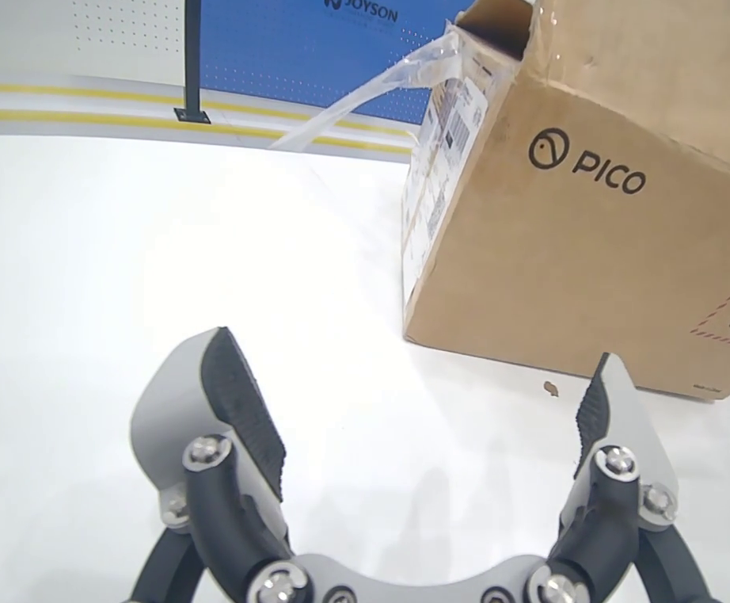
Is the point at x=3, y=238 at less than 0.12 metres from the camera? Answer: No
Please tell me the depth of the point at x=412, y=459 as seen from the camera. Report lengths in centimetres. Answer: Maybe 19.6 centimetres.
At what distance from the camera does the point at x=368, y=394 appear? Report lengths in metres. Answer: 0.223 metres, roughly.
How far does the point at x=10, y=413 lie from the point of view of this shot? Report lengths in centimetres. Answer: Somewhere near 17.3 centimetres.
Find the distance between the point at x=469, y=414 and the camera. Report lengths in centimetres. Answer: About 22.7 centimetres.
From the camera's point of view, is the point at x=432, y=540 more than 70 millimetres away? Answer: Yes
